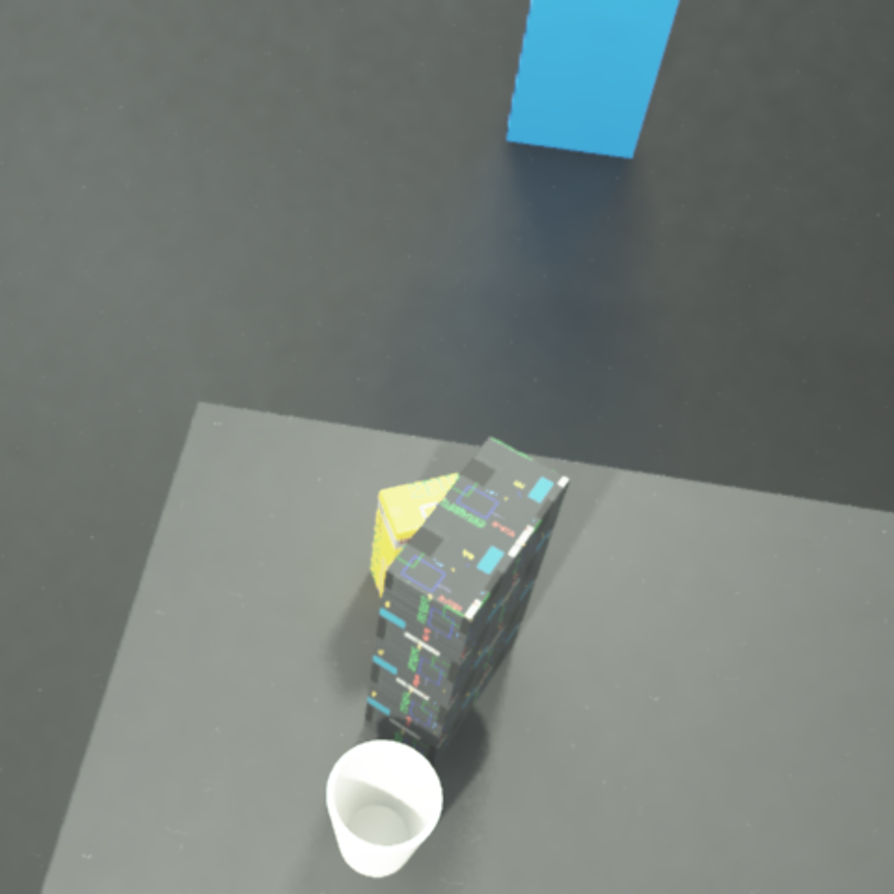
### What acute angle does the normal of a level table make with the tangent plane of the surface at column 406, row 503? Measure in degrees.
90

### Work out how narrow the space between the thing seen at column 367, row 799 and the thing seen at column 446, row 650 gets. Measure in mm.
27

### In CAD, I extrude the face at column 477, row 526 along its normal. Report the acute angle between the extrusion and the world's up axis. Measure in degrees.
0

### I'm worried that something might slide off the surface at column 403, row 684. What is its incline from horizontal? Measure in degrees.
90

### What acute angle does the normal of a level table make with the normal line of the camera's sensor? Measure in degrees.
38

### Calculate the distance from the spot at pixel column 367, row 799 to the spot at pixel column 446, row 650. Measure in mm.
155

